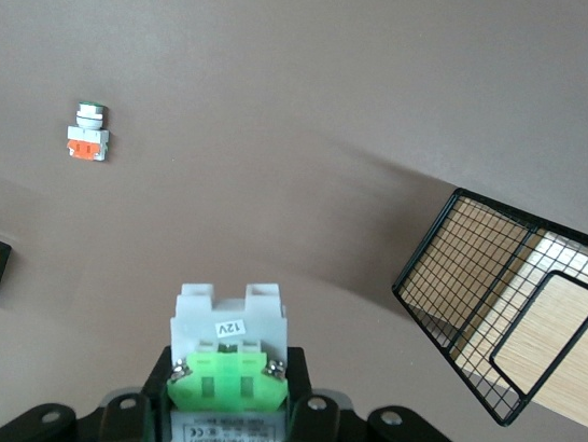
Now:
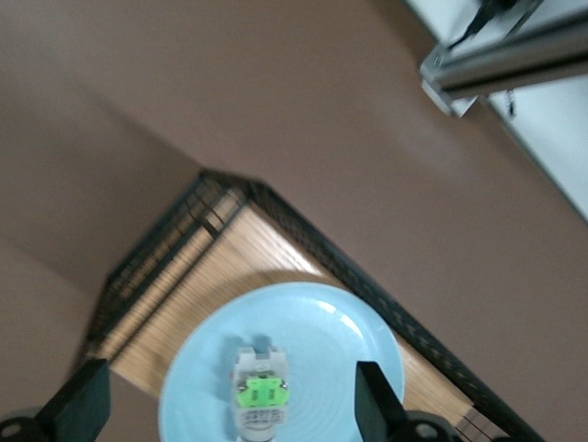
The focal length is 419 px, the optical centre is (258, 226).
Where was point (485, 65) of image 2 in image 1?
out of view
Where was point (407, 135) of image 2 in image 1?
out of view
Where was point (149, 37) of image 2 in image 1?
[396, 93]
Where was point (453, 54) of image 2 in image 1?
out of view
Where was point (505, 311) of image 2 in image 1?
out of view
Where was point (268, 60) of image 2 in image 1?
[500, 80]
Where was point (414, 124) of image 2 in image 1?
out of view
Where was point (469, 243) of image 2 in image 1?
out of view
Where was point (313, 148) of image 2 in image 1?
[550, 144]
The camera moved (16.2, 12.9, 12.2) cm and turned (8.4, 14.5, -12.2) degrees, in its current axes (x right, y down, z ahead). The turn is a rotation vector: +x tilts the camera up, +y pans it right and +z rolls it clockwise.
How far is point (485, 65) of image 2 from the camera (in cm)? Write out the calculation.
Same point in image 1: out of view, so can't triangulate
Depth by eye ≈ 41.3 cm
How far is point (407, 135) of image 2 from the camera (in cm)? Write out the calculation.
Same point in image 1: out of view, so can't triangulate
Depth by eye ≈ 48.5 cm
